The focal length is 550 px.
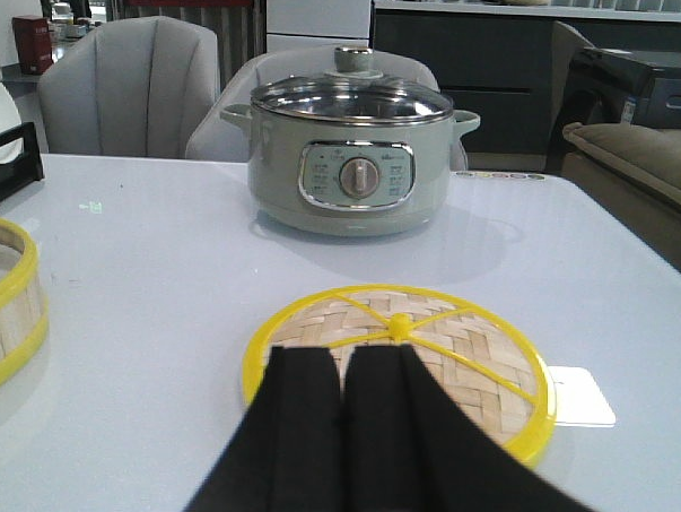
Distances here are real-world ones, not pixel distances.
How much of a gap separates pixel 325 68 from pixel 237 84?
166mm

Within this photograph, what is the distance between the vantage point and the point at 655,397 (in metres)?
0.411

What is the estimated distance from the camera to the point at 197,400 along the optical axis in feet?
1.259

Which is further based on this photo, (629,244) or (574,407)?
(629,244)

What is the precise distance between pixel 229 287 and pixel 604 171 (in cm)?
127.9

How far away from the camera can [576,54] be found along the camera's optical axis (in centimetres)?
217.5

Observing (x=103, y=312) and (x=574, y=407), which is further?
(x=103, y=312)

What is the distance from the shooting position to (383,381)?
104 millimetres

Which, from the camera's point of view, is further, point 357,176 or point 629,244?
point 629,244

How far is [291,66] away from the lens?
1.016 metres

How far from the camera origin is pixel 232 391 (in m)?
0.394

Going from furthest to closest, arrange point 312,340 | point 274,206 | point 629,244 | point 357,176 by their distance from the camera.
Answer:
1. point 629,244
2. point 274,206
3. point 357,176
4. point 312,340

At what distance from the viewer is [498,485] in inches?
2.85

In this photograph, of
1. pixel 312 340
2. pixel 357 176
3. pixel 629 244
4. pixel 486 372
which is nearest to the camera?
pixel 486 372

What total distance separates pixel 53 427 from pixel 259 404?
32.1 centimetres

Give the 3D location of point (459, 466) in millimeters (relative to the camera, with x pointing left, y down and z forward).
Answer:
(-16, 28, 76)

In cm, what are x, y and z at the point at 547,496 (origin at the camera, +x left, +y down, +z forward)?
(-2.5, 3.0, 7.1)

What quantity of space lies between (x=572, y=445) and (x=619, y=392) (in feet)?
0.256

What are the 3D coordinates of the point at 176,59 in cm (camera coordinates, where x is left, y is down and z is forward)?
(42.7, -51.3, 143.9)

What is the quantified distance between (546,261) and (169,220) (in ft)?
1.412

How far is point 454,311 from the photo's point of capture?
0.452m

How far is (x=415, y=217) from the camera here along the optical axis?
0.612 metres

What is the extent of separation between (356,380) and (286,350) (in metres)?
0.017
